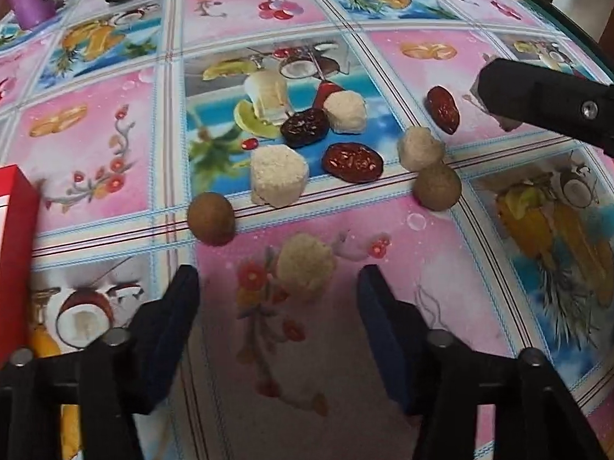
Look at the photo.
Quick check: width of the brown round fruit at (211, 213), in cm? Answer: Probably around 2 centimeters.
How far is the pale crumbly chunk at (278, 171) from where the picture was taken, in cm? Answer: About 15 centimeters from the camera.
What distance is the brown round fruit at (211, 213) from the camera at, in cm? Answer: Maybe 14 centimeters.
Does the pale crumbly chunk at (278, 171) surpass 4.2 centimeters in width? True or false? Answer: False
